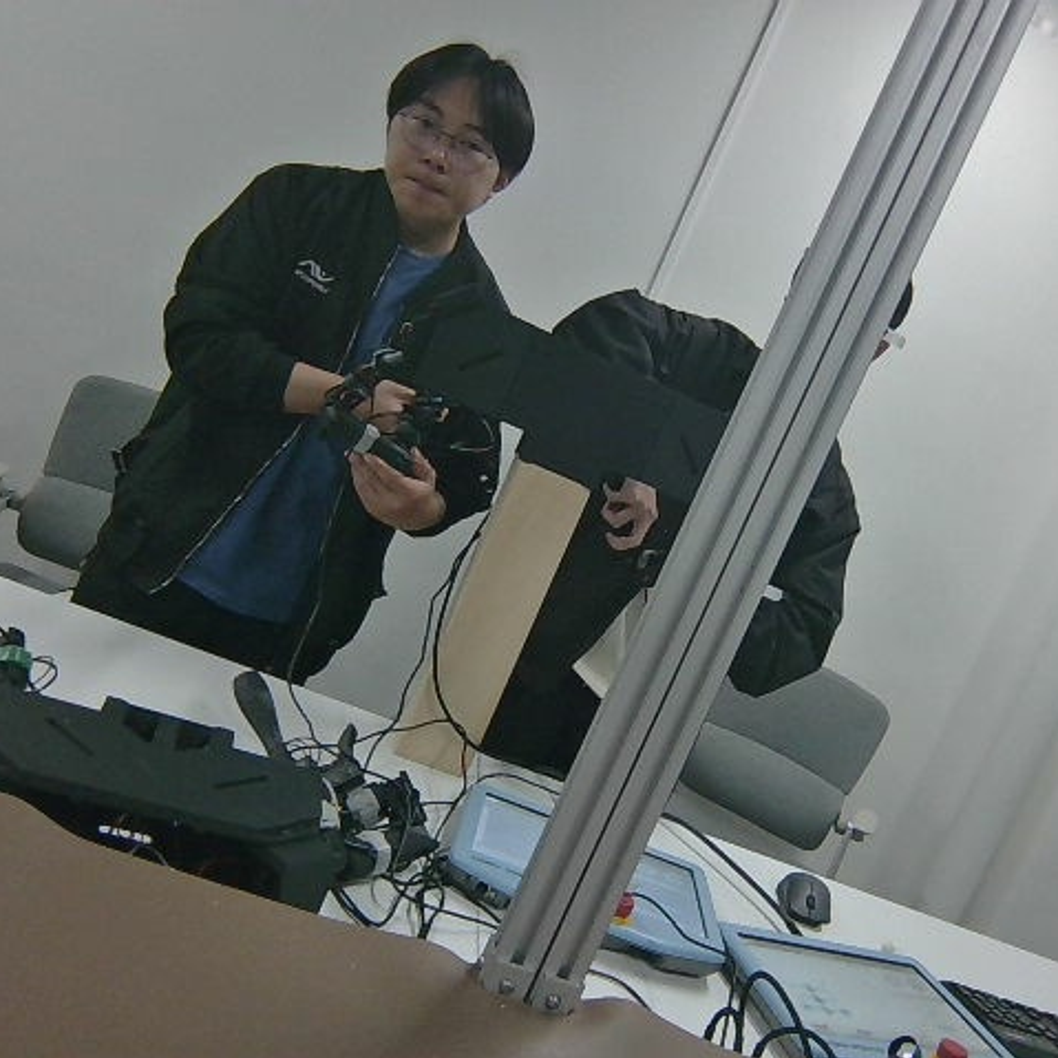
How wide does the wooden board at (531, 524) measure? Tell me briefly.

I'd say 9.7 cm.

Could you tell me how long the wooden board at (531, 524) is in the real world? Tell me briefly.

39.0 cm or so.

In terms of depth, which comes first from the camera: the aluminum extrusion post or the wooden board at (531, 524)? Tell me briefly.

Looks like the aluminum extrusion post.

